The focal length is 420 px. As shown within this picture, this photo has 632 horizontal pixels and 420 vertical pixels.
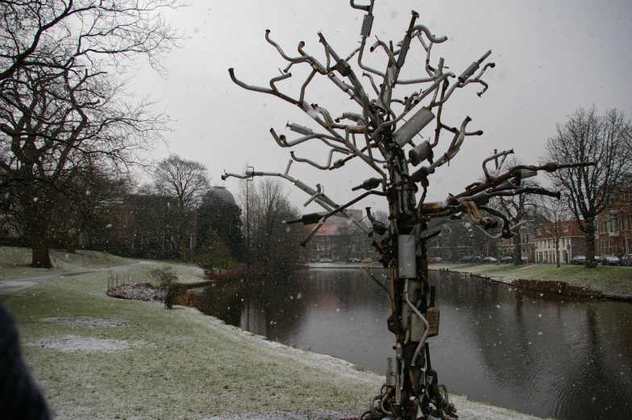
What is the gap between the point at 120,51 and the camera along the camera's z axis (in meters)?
12.8

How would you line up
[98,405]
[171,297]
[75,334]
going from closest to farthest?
[98,405], [75,334], [171,297]

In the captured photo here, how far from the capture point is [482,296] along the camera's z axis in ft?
91.6

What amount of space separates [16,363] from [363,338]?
16.2 m

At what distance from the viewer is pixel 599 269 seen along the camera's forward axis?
98.8 feet

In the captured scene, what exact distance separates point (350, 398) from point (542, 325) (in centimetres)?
1485

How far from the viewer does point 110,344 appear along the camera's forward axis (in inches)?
362

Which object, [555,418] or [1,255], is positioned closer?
[555,418]

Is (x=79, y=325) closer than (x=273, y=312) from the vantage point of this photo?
Yes

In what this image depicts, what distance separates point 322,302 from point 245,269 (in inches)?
823

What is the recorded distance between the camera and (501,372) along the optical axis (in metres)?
12.0

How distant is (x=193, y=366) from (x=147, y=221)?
157 feet

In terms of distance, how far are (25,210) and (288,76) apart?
41.7 ft

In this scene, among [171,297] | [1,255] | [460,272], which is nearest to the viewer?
[171,297]

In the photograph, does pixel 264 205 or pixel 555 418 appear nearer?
pixel 555 418

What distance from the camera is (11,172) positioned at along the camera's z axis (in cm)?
1130

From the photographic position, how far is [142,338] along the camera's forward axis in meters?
10.4

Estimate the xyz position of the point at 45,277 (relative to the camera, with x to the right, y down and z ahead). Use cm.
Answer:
(-1552, 389, 2408)

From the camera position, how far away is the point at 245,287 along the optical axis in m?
35.6

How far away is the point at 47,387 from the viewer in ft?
18.6

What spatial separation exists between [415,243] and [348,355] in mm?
10781

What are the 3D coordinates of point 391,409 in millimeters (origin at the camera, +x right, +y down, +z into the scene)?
(608, 1612, 3383)

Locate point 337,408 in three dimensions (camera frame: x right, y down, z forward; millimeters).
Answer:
(285, 2646, 5598)
